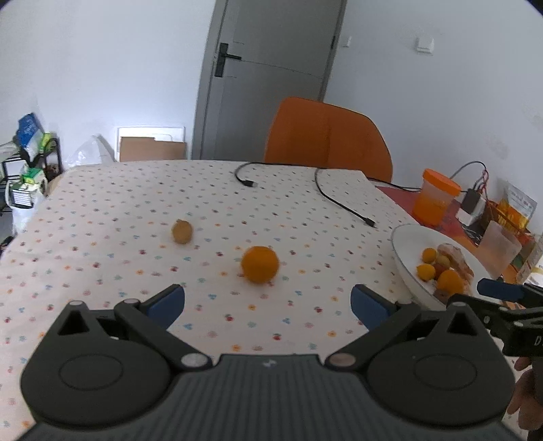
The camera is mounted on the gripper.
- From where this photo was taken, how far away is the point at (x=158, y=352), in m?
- Roughly 0.062 m
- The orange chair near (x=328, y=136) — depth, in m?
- Roughly 0.772 m
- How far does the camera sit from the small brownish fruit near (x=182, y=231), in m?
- Roughly 0.273 m
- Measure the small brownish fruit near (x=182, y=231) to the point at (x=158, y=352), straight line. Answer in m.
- Roughly 0.223 m
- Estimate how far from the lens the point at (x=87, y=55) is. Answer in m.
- Roughly 0.967 m
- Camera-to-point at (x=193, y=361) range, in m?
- Roughly 0.058 m
